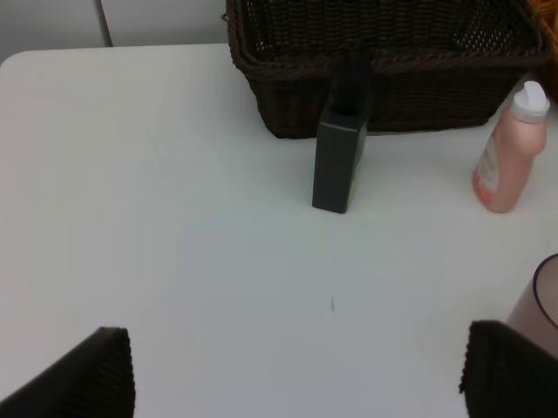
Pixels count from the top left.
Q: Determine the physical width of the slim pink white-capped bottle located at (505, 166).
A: 0.042 m
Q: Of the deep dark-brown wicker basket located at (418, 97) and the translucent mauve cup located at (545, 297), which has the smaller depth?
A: the translucent mauve cup
